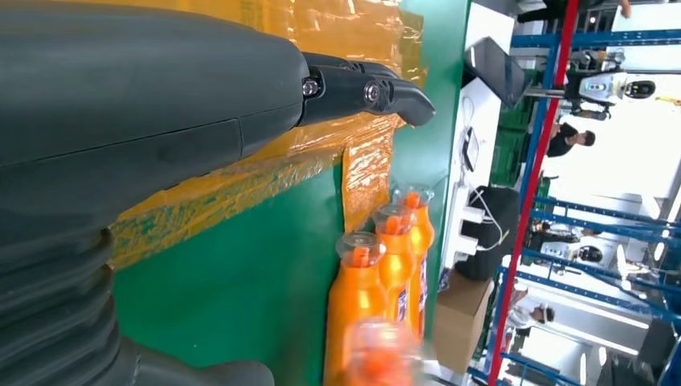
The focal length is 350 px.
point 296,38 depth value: 31 cm
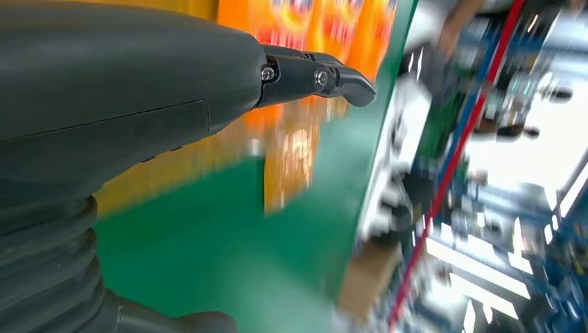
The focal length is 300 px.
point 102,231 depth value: 25 cm
